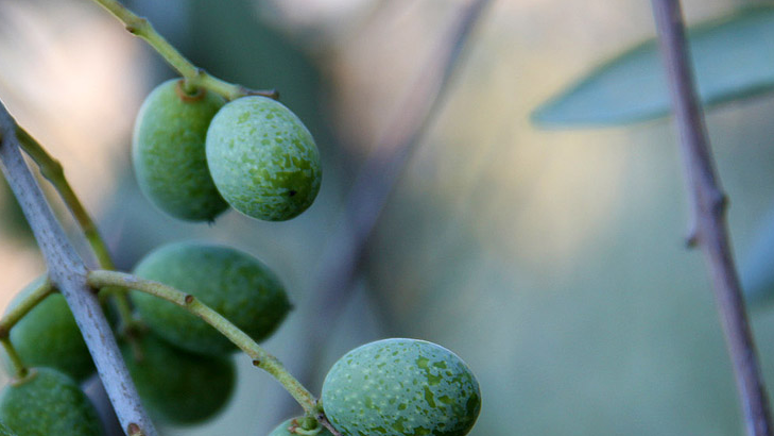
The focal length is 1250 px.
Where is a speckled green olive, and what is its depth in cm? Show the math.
Pixel: (401, 396)
Edges: (323, 390), (481, 402)
Apparent size = √((481 - 323)² + (402 - 390)²) = 158 px
Physical size ≈ 1.9 cm
Distance = focal length · physical size / apparent size = 1250 · 1.9 / 158 = 15.0 cm
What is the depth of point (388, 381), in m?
0.15
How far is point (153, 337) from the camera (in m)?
0.20
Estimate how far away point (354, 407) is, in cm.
14.8
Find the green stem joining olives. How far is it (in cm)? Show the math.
Pixel: (217, 323)
Edges: (90, 271), (316, 406)
Apparent size = √((316 - 90)² + (406 - 271)²) = 263 px
Physical size ≈ 3.1 cm
Distance = focal length · physical size / apparent size = 1250 · 3.1 / 263 = 14.7 cm
